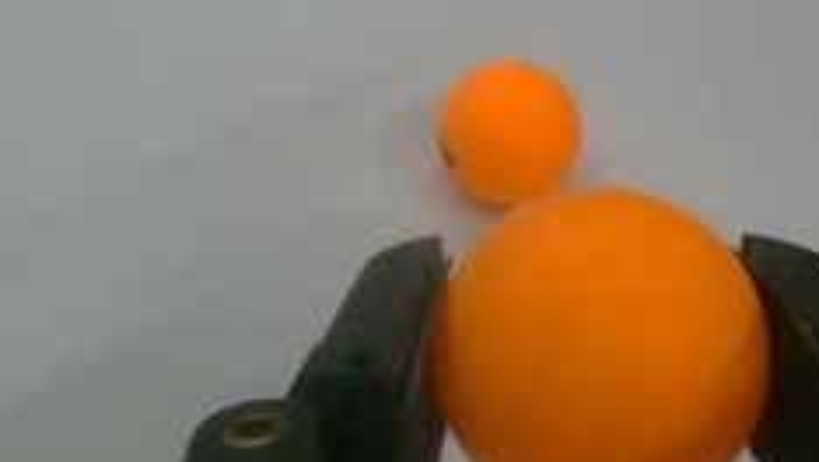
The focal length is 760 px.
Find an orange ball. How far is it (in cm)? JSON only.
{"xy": [509, 117], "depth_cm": 19.8}
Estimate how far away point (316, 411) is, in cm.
6.8
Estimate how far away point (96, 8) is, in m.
0.24
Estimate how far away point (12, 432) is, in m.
0.16
